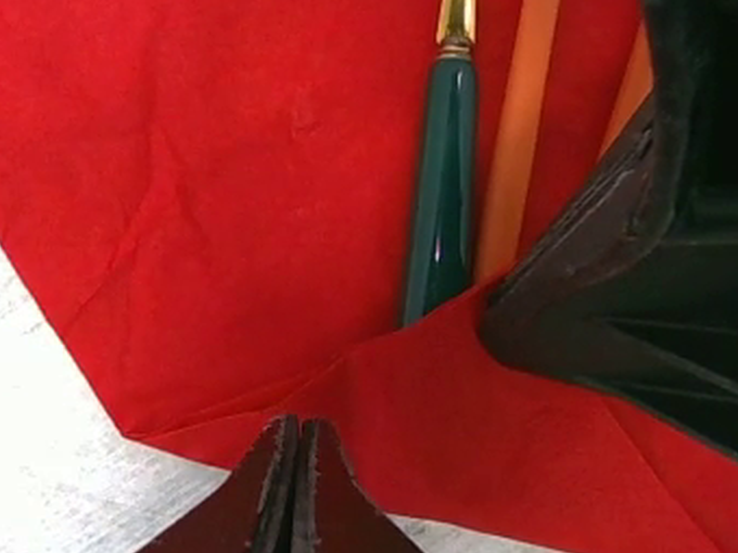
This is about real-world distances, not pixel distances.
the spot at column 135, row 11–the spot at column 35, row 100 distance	1.1 inches.
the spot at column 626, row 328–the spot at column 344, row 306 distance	2.5 inches.
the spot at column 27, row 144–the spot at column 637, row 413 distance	5.6 inches.
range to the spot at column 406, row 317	7.0 inches.
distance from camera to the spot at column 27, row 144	6.9 inches.
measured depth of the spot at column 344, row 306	7.1 inches.
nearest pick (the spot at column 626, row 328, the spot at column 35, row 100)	The spot at column 626, row 328.
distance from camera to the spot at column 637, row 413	7.3 inches.
